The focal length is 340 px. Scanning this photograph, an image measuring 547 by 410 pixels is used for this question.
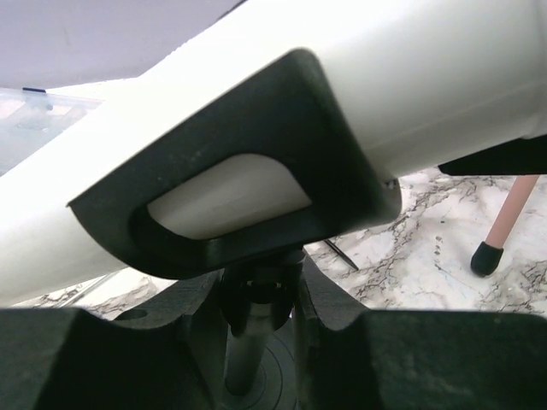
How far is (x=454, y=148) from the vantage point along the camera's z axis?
0.057 meters

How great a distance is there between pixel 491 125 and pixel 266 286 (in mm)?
68

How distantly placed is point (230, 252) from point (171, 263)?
1.2 cm

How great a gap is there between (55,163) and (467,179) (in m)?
0.413

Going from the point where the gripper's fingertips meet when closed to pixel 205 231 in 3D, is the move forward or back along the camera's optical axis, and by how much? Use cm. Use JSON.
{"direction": "back", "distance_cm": 8.1}

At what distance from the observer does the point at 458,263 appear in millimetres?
297

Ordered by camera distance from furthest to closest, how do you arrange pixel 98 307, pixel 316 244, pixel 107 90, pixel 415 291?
pixel 107 90 → pixel 316 244 → pixel 415 291 → pixel 98 307

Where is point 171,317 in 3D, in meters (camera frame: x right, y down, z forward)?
(-0.023, 0.023, 0.072)

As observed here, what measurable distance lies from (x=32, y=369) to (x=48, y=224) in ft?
0.153

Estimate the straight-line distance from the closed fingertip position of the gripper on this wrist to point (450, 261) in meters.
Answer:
0.222

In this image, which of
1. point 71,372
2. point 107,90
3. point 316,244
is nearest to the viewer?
point 71,372

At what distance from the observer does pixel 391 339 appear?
32 millimetres

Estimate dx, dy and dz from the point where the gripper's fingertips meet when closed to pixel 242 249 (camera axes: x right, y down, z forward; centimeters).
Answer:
(0.0, -1.1, -8.1)

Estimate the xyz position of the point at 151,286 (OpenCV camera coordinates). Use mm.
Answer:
(-98, 61, 261)

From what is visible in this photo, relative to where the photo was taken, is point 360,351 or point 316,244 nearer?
point 360,351

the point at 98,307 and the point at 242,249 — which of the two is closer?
the point at 242,249

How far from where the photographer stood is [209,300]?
8.5cm

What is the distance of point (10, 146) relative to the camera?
319 mm

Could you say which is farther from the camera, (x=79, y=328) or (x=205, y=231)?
(x=205, y=231)

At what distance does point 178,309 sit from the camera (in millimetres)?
77

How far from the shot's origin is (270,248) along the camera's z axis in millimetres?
65

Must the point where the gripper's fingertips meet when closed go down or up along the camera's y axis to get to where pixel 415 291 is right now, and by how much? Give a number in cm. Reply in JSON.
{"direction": "down", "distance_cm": 4.9}

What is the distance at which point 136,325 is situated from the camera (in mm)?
33

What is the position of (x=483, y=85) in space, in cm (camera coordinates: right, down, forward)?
(3.0, -1.8, 4.8)

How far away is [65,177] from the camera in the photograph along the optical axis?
0.066 metres

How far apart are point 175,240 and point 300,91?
4.0cm

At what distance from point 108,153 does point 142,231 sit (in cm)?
1.6
